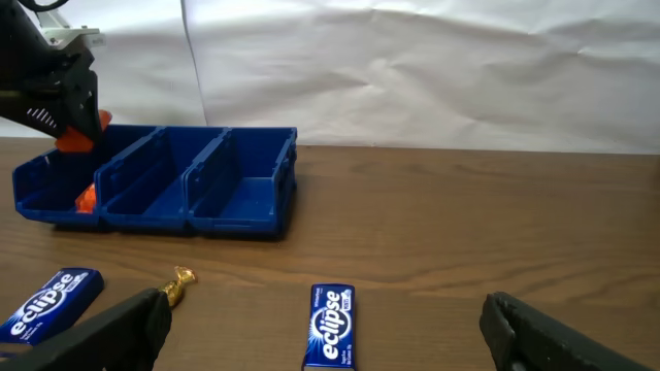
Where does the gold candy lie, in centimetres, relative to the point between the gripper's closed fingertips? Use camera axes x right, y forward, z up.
-13.7, 22.7, -5.6

